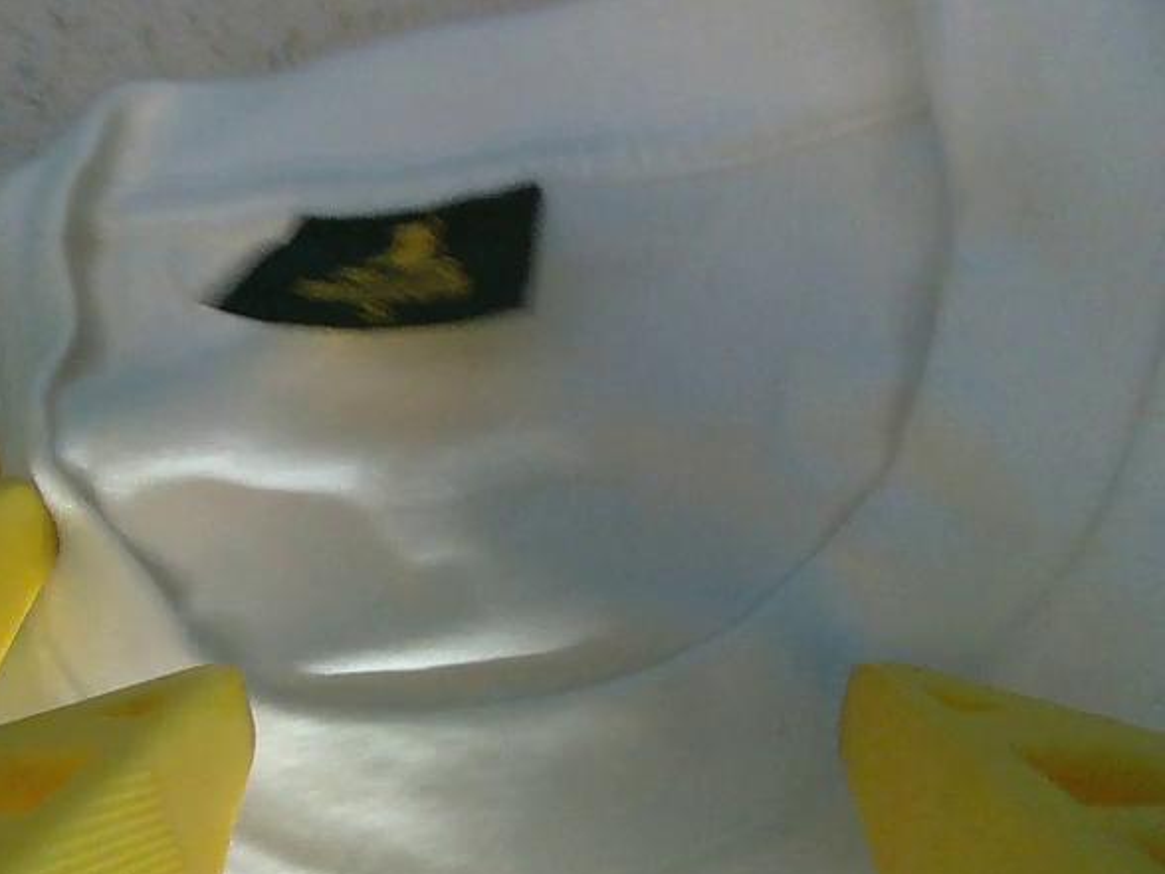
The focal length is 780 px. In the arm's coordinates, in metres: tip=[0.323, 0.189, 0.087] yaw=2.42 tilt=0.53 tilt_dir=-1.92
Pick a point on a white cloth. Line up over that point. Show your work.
White cloth: at (551, 569)
Spot straight below the gripper: (583, 644)
Error right in the picture ≈ -0.005 m
Error up in the picture ≈ 0.012 m
Picture right, in the arm's axes = (cos(yaw), sin(yaw)) = (cos(2.42), sin(2.42)) = (-0.751, 0.661)
Picture up, in the arm's axes = (-sin(yaw), cos(yaw)) = (-0.661, -0.751)
Move = error right × picture right + error up × picture up = -0.005 × (-0.751, 0.661) + 0.012 × (-0.661, -0.751) = (-0.004, -0.012) m
Goal = tip + move = (0.323, 0.189) + (-0.004, -0.012) = (0.319, 0.177) m
Length of the move = √((-0.004)² + (-0.012)²) = 0.013 m
Lined up already (within 0.02 m)? 0.013 < 0.02, so yes
